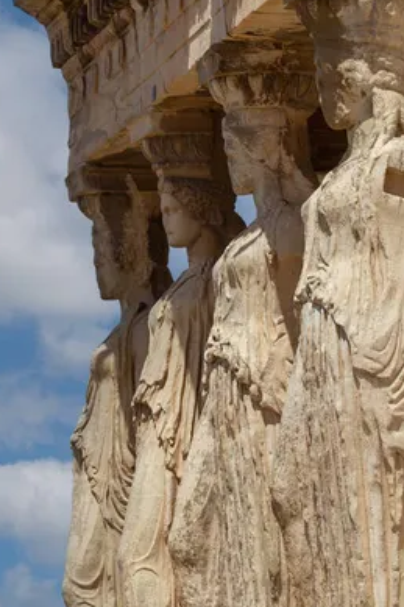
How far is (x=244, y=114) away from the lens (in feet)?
58.9

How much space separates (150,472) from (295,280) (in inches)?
92.2

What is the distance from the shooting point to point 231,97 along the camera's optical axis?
58.9 ft

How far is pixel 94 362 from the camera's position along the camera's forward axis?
21078 mm

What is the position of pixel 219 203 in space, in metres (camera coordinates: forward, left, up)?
(19.60, -0.09, 0.55)

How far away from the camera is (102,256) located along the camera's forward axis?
69.6 feet

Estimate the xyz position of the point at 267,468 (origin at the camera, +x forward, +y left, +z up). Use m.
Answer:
(17.54, -0.32, -0.82)

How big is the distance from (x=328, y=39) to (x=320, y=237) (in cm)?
92

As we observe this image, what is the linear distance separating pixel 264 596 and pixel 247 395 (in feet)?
3.31

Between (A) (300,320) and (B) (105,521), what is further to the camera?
(B) (105,521)

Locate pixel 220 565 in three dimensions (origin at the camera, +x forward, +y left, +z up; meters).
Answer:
(18.15, -0.10, -1.34)

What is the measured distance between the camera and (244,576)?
17646mm

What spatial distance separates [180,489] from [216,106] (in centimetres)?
233

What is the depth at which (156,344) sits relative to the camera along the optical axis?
771 inches

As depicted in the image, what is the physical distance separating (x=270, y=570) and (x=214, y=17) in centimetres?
282

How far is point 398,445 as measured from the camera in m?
15.9

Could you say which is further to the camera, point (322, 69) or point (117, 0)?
point (117, 0)

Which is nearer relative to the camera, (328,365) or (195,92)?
(328,365)

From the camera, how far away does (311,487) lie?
16.2 m

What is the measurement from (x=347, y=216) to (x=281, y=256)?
1.46 m

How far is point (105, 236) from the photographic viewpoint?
21.2 metres
